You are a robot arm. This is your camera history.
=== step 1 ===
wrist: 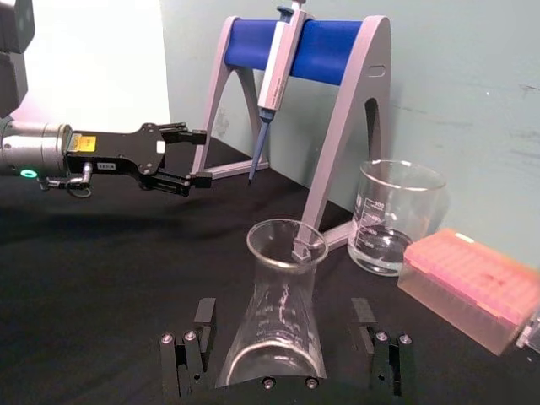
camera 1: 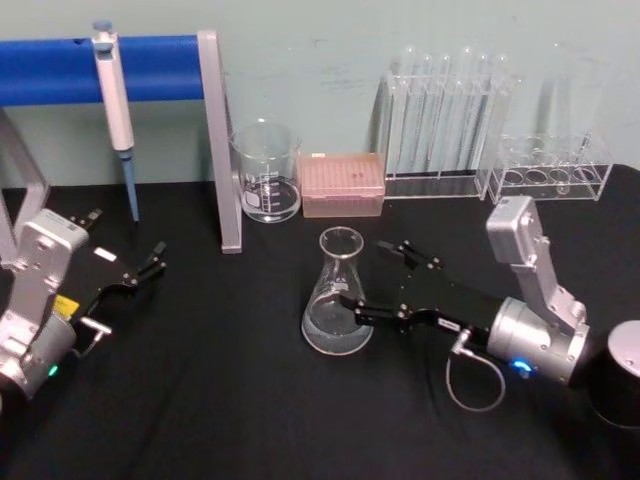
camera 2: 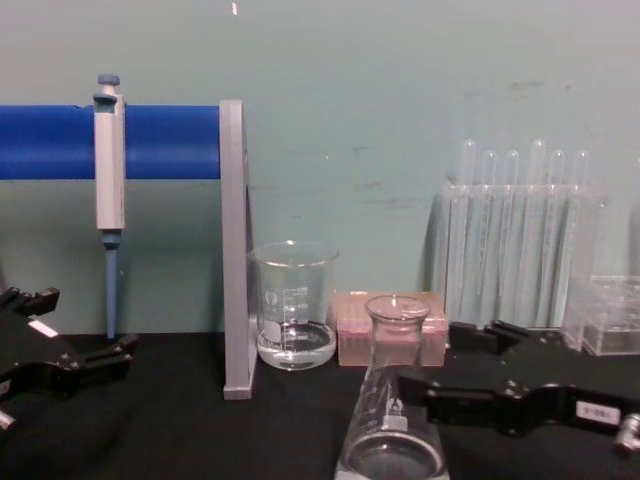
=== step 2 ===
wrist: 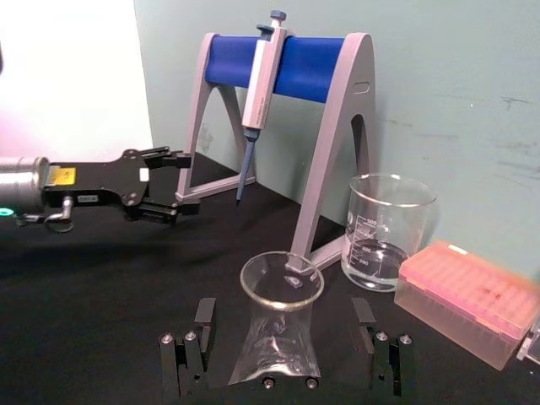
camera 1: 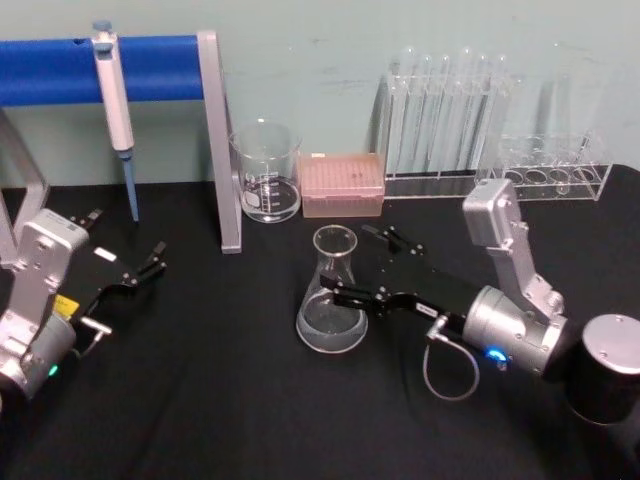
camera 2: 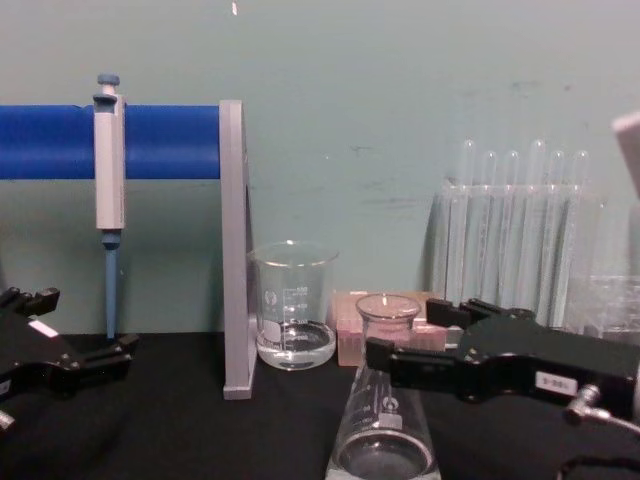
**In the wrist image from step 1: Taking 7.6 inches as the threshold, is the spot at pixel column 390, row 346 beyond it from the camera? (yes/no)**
No

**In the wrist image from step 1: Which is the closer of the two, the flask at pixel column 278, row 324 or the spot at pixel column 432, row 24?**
The flask at pixel column 278, row 324

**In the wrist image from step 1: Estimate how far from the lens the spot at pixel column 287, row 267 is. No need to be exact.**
7 inches

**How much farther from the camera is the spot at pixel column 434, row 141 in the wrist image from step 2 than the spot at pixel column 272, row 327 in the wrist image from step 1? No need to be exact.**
8 inches

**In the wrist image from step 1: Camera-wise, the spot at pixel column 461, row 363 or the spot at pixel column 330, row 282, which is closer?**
The spot at pixel column 461, row 363

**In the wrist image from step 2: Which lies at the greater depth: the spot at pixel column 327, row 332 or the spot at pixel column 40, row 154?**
The spot at pixel column 40, row 154

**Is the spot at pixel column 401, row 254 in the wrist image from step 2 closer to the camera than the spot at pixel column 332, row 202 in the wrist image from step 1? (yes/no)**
Yes

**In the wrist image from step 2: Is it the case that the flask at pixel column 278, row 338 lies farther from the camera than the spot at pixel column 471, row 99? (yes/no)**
No

